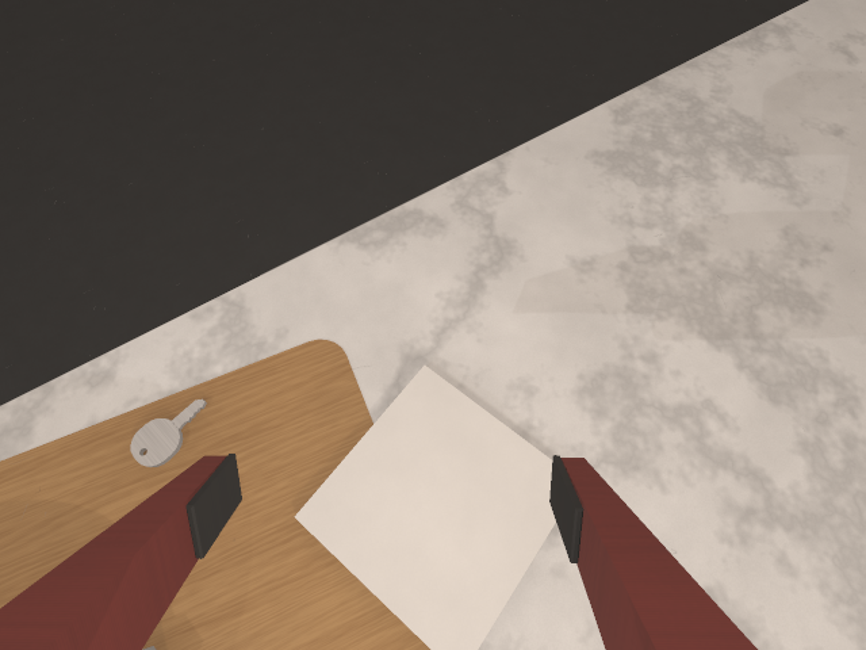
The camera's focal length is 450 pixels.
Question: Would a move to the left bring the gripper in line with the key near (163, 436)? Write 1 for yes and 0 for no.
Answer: 1

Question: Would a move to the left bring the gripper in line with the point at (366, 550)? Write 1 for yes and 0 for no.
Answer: 1

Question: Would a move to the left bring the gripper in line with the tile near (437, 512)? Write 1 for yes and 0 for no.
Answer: 0

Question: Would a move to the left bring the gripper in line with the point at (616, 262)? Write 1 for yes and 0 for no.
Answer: 0

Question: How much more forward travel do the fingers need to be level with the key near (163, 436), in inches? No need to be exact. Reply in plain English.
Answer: The along-axis distance from the fingertips to the key near (163, 436) works out to 4 inches.

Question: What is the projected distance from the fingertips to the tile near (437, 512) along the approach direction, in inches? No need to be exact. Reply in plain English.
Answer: Only counting the approach direction, the tile near (437, 512) is forward of the fingertip plane by 3 inches.

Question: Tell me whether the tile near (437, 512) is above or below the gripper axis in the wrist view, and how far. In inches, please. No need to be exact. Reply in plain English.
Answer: The TCP, moving up or down in the tool frame to center on the tile near (437, 512), needs to go 3 inches down.

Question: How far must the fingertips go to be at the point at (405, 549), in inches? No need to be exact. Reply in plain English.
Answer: From the end effector fingertips to the point at (405, 549) it is 5 inches.

